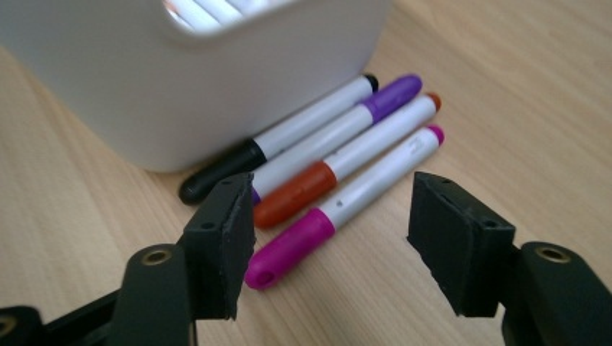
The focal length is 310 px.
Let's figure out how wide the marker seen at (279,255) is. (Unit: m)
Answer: 0.014
